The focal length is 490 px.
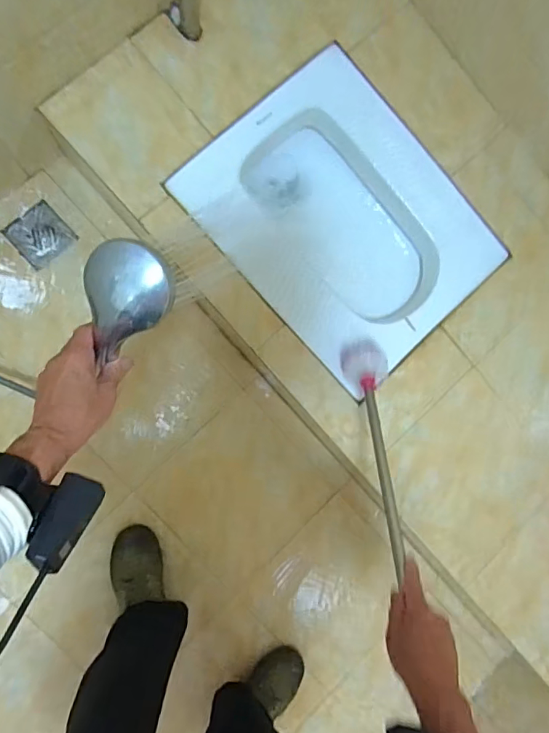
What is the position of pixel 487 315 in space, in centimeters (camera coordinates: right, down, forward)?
(40.8, -9.9, 93.3)

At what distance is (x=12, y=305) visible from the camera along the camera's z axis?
3.137ft

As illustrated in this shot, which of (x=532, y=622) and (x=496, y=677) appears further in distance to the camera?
(x=496, y=677)

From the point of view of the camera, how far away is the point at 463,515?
3.083 feet

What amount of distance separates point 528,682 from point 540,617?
0.601 feet

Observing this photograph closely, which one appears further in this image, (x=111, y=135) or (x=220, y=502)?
(x=220, y=502)

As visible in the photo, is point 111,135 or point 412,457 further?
point 412,457

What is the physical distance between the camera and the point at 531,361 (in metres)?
0.953

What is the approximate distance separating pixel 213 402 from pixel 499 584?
0.673 meters

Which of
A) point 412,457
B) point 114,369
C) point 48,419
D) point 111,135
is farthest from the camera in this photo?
point 412,457

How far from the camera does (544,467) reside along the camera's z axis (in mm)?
962

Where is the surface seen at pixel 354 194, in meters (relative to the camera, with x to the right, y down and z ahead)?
(0.167, -0.358, 1.012)

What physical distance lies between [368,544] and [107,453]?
0.586 m

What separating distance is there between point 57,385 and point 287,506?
67.5cm

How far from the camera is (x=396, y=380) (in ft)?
2.999

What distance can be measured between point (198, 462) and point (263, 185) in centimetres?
57.3

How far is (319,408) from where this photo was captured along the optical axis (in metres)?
0.886

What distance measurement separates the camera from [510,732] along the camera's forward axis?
1032 millimetres

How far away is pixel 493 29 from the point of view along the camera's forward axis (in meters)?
0.842

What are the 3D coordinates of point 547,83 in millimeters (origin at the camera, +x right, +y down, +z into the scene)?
(473, -490, 842)

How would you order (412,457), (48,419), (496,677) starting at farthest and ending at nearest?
(496,677)
(412,457)
(48,419)

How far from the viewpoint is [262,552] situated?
99.7 cm

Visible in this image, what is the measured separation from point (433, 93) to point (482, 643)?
1.195 metres
